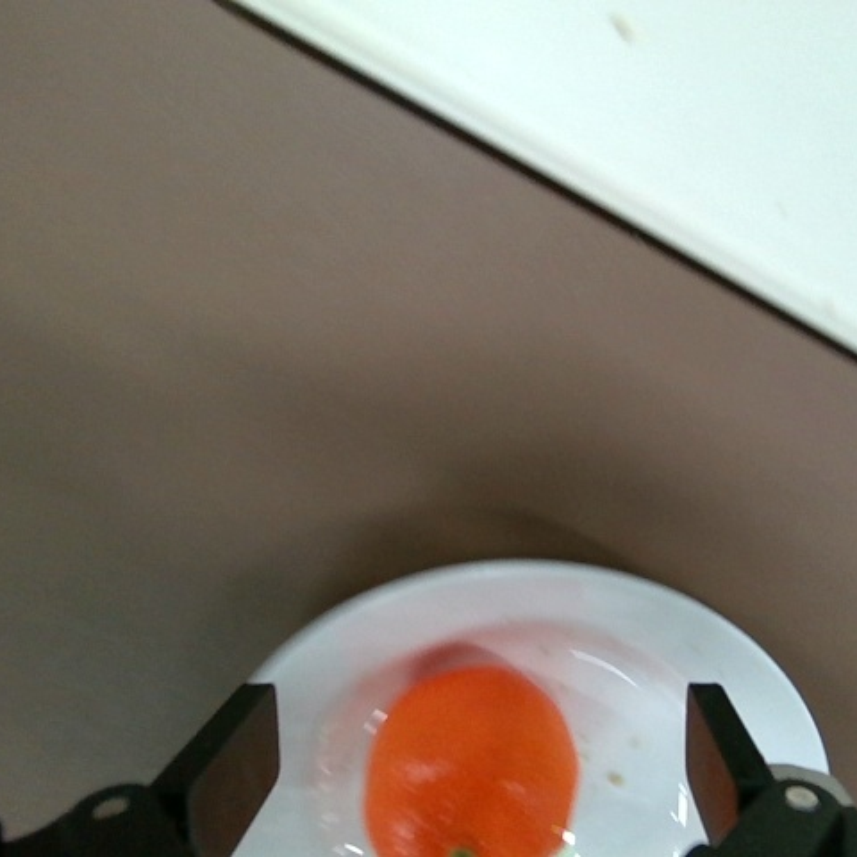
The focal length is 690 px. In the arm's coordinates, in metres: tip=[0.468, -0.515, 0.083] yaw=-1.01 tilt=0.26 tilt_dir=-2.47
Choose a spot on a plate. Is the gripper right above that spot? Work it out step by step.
Plate: at (611, 641)
Going straight down, the gripper lands at: (489, 529)
Offset right in the image ≈ 0.042 m
Offset up in the image ≈ -0.037 m
Image right, in the arm's axes = (cos(yaw), sin(yaw)) = (cos(-1.01), sin(-1.01)) = (0.532, -0.847)
Image up, in the arm's axes = (-sin(yaw), cos(yaw)) = (0.847, 0.532)
Move = offset right * image right + offset up * image up = 0.042 * (0.532, -0.847) + (-0.037) * (0.847, 0.532) = (-0.009, -0.055) m
Target = tip + move = (0.468, -0.515) + (-0.009, -0.055) = (0.459, -0.570) m
Distance to move = sqrt((-0.009)^2 + (-0.055)^2) = 0.056 m
Lined up (within 0.02 m)? 0.056 >= 0.02, so no
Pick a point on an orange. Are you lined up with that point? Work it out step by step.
Orange: at (472, 766)
Going straight down, the gripper lands at: (489, 529)
Offset right in the image ≈ -0.007 m
Offset up in the image ≈ -0.062 m
Image right, in the arm's axes = (cos(yaw), sin(yaw)) = (cos(-1.01), sin(-1.01)) = (0.532, -0.847)
Image up, in the arm's axes = (-sin(yaw), cos(yaw)) = (0.847, 0.532)
Move = offset right * image right + offset up * image up = -0.007 * (0.532, -0.847) + (-0.062) * (0.847, 0.532) = (-0.056, -0.027) m
Target = tip + move = (0.468, -0.515) + (-0.056, -0.027) = (0.412, -0.542) m
Distance to move = sqrt((-0.056)^2 + (-0.027)^2) = 0.062 m
Lined up (within 0.02 m)? 0.062 >= 0.02, so no
